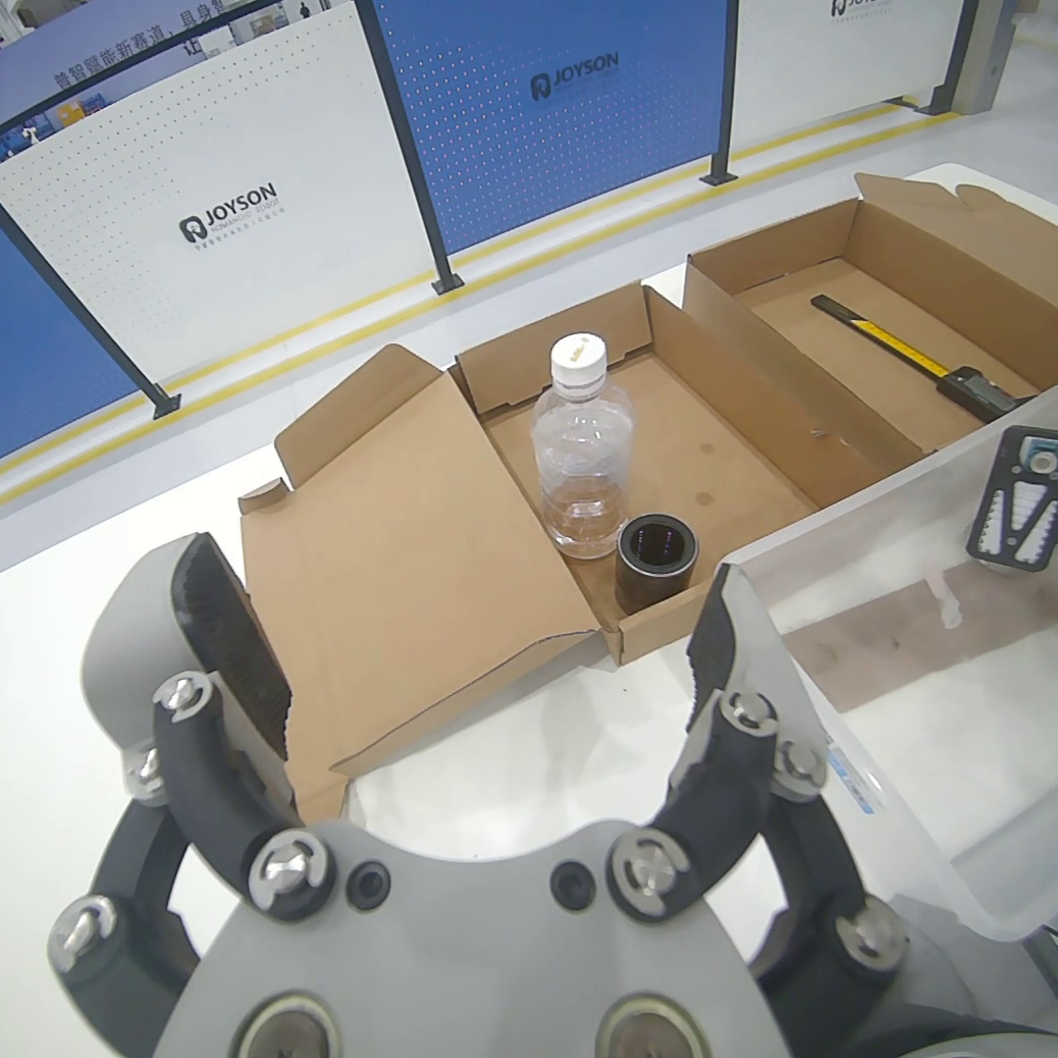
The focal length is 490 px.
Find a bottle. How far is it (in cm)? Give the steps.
Location: (582, 462)
Edge pixels: (532, 440), (631, 451)
Size in pixels = sqrt((631 - 532)^2 + (451 - 440)^2) = 100 px
Actual size: about 6.4 cm
Depth = focal length * actual size / size in pixels = 490 * 6.4 / 100 = 31.4 cm
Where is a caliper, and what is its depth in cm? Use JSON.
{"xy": [909, 356], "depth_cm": 43.0}
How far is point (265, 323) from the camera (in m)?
2.222
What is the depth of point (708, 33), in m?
1.823
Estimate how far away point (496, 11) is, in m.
1.638
